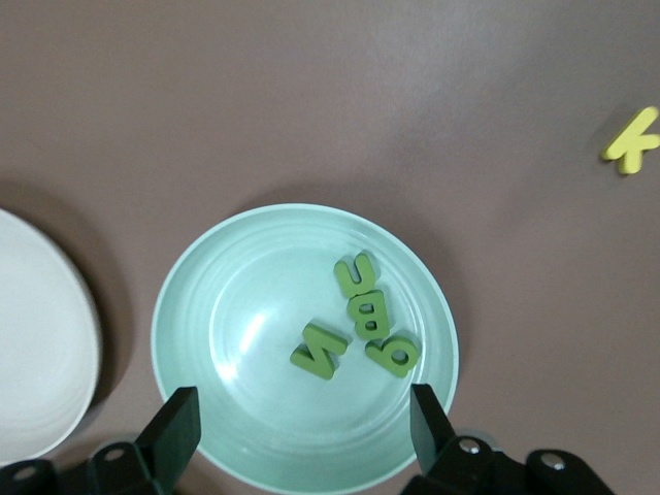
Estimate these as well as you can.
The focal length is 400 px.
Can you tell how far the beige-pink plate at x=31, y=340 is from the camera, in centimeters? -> roughly 29.9cm
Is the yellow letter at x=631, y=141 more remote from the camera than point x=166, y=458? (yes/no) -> yes
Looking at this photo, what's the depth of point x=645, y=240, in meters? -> roughly 0.244m
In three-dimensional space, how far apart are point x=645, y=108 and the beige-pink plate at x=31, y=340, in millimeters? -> roughly 440mm
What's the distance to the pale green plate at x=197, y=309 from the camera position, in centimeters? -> roughly 27.5cm
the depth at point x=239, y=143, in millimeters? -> roughly 262mm
